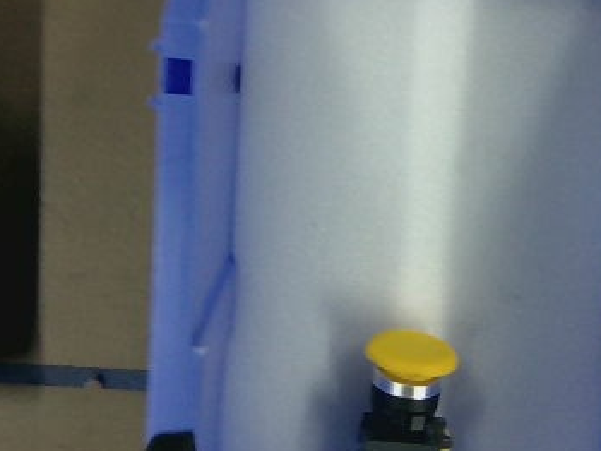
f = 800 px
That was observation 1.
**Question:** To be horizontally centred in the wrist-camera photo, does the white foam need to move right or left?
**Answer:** left

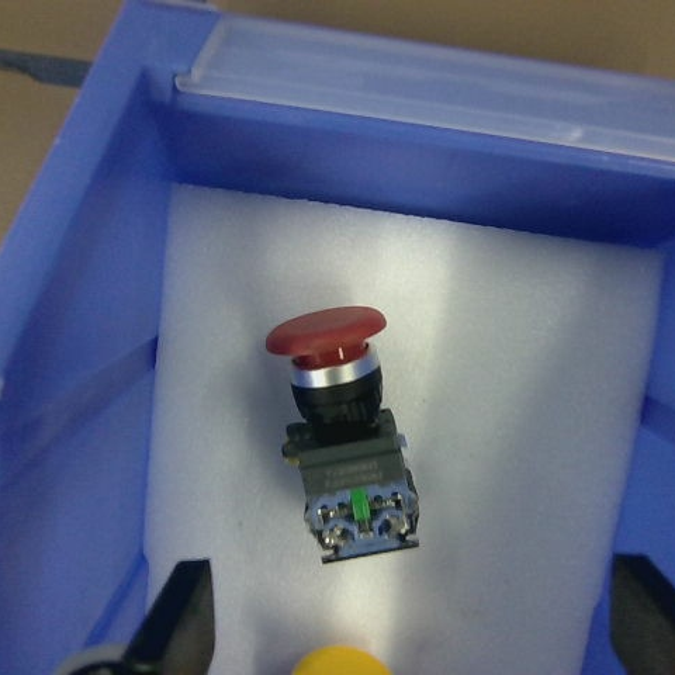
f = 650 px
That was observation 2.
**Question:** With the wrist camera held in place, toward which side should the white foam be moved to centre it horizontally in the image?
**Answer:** left

